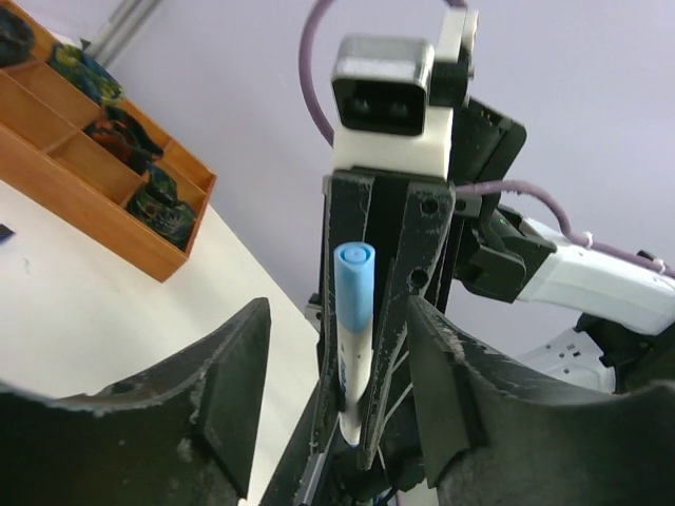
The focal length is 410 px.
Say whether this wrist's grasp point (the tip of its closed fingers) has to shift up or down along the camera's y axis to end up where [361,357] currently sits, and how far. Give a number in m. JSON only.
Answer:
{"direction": "down", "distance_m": 0.020}

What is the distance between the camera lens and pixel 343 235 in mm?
193

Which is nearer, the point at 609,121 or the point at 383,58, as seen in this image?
the point at 383,58

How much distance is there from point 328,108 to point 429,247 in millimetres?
587

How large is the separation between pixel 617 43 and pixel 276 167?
22.66 inches

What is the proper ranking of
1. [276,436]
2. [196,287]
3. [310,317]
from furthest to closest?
[196,287] > [276,436] > [310,317]

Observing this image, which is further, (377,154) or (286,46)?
(286,46)

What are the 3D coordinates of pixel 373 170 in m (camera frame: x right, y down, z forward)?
(0.015, -0.040, 0.202)

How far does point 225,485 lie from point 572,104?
0.736m

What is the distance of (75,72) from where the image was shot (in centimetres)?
50.9

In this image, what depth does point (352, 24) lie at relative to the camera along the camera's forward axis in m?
0.676

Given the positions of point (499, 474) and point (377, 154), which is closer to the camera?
point (499, 474)

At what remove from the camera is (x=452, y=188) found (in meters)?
0.185

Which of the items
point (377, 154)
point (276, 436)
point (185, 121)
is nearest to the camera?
point (377, 154)

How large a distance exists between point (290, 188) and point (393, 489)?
50.6 centimetres

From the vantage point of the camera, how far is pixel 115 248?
0.452 m

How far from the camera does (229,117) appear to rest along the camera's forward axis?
0.743 metres

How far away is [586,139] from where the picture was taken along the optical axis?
2.142ft

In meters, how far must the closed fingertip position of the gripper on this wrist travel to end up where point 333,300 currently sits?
0.036

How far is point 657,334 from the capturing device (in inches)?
15.23

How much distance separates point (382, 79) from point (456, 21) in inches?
1.84

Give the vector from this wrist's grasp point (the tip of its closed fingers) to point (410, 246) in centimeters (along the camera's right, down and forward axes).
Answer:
(3.2, -2.2, 3.5)

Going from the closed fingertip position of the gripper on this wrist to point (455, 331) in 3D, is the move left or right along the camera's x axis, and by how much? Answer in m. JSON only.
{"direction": "right", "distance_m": 0.031}

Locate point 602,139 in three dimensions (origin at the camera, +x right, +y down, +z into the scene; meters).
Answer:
(0.413, -0.180, 0.649)

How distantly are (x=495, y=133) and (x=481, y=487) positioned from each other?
22.2cm

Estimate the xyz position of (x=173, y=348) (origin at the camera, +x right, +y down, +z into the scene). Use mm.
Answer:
(-181, 102, 436)

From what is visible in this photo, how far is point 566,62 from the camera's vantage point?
63.5cm
